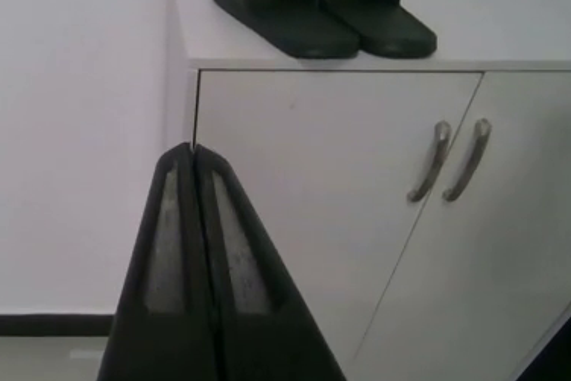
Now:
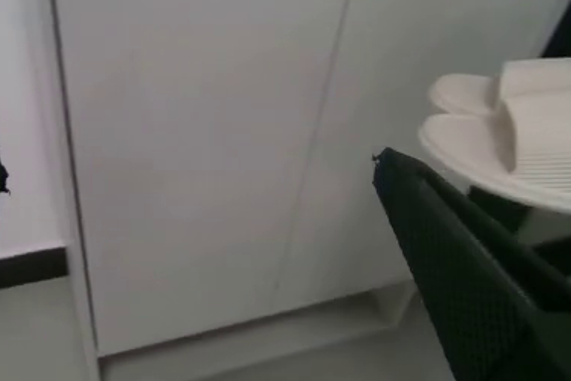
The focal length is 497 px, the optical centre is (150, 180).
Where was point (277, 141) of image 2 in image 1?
[341, 300]
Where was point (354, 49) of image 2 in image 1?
[416, 252]
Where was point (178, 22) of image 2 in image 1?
[278, 227]
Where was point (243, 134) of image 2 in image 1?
[314, 293]
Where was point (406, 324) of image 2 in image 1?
out of view
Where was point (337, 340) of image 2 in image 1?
out of view
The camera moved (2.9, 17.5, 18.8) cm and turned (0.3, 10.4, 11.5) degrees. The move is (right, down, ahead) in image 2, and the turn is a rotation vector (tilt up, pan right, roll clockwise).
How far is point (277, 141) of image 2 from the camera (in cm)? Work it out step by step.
In image 1: (341, 300)
Lens distortion: small
Corrected for the turn = (341, 300) rotated by (-0.3, -10.4, -11.5) degrees = (263, 267)
Parallax in y = 267 - 141 = 126 px
Pixels from centre = 267 - 180 = 87 px
Depth = (focal length × move down - pixels from centre × move ahead) / parallax = (497 × 17.5 - 87 × 18.8) / 126 = (8697.5 - 1635.6) / 126 = 7061.9 / 126 = 56.0 cm
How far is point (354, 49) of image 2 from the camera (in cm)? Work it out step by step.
In image 1: (416, 252)
Lens distortion: small
Corrected for the turn = (416, 252) rotated by (-0.3, -10.4, -11.5) degrees = (318, 207)
Parallax in y = 207 - 49 = 158 px
Pixels from centre = 207 - 180 = 27 px
Depth = (focal length × move down - pixels from centre × move ahead) / parallax = (497 × 17.5 - 27 × 18.8) / 158 = (8697.5 - 507.6) / 158 = 8189.9 / 158 = 51.8 cm
